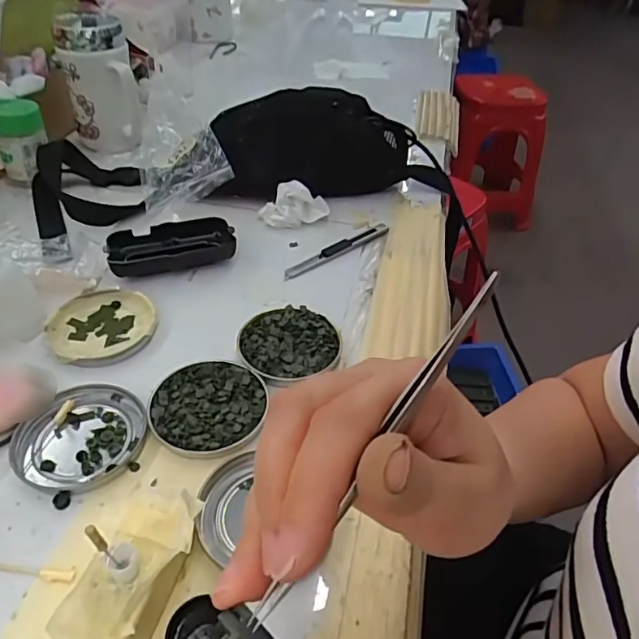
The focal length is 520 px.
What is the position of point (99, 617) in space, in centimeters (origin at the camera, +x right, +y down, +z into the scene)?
(-9.9, 13.4, 23.8)

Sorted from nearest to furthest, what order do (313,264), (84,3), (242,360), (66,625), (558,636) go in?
1. (66,625)
2. (558,636)
3. (242,360)
4. (313,264)
5. (84,3)

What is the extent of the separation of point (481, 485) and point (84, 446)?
0.264 metres

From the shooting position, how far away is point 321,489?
0.466ft

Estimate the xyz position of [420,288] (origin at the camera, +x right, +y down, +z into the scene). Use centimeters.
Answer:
(9.3, -2.8, 47.8)

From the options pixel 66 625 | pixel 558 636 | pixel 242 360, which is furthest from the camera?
pixel 242 360

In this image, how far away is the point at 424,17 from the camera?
1.611 metres

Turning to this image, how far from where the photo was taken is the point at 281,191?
54.6 centimetres

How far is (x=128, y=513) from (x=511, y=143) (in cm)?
207.4

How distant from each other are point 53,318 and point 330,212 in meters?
0.287

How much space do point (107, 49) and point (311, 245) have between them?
34.3cm

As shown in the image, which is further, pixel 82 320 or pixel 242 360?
pixel 82 320

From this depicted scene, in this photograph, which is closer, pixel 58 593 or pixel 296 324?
pixel 58 593

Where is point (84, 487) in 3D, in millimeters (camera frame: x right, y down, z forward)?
(-141, 101, 318)

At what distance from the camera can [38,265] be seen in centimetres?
43.1

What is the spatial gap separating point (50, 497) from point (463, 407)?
25.4 cm

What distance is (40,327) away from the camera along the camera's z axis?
15.99 inches

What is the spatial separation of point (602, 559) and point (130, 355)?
12.91 inches

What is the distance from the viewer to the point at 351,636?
26.4 cm

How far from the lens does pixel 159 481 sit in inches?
12.75

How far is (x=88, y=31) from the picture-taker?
23.58 inches

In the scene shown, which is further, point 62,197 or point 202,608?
point 62,197

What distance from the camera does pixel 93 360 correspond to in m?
0.391
